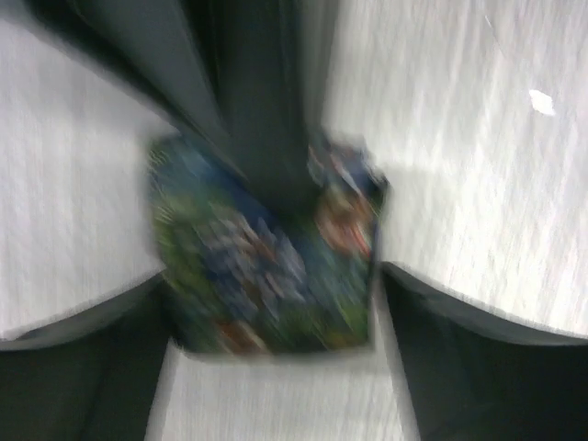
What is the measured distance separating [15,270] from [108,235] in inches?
1.98

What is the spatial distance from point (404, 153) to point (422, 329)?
7.4 centimetres

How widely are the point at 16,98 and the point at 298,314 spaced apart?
146 mm

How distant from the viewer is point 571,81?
135mm

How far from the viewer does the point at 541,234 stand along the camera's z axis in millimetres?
148

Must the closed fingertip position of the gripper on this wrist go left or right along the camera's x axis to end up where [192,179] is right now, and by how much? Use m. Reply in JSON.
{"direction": "left", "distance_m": 0.028}

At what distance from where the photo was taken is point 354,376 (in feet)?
0.546

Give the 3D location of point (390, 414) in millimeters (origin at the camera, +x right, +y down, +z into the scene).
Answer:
(45, 91, 170)

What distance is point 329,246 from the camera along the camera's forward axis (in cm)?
11.0

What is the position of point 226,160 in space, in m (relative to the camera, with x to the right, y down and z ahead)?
(-0.019, -0.017, 0.100)

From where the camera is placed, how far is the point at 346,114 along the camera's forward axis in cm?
14.2

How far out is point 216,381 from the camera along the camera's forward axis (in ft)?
0.561

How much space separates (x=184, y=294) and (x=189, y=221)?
0.97 inches

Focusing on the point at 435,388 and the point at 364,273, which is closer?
the point at 435,388

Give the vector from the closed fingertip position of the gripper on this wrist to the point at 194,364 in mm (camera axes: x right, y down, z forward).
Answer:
(-44, 49, 20)

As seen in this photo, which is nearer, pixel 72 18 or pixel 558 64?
pixel 72 18

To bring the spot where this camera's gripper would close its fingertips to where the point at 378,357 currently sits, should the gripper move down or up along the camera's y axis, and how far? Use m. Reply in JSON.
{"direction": "down", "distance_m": 0.043}

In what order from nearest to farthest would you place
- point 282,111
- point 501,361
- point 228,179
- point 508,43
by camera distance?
1. point 501,361
2. point 282,111
3. point 228,179
4. point 508,43

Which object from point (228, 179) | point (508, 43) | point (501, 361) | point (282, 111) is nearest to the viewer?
point (501, 361)

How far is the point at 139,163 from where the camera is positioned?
151 millimetres

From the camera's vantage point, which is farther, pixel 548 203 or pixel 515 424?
pixel 548 203

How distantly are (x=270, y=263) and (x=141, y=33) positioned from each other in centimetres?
6.9

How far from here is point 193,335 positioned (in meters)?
0.121

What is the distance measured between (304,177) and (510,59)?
0.327 feet

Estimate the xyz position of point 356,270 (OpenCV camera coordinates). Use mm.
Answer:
(19, 15, 110)

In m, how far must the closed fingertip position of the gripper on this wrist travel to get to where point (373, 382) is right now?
0.071

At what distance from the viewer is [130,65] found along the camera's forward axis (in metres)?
0.082
